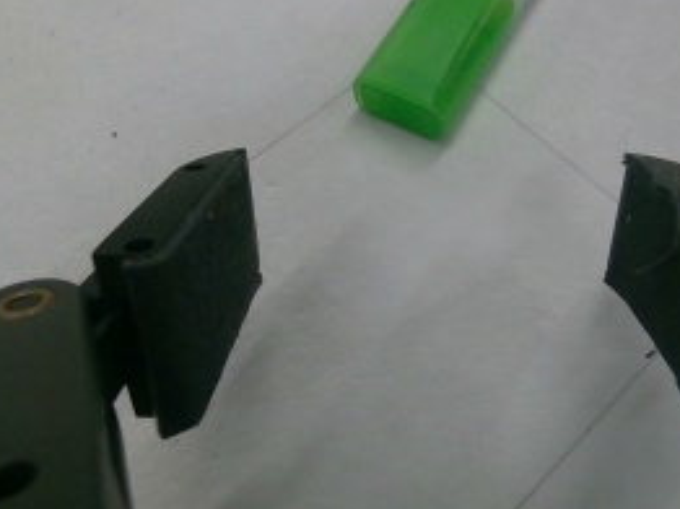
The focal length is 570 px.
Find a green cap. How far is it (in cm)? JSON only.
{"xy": [426, 68], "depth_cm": 12.9}
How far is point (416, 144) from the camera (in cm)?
13.5
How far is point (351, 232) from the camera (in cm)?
12.7
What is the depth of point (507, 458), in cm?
10.6
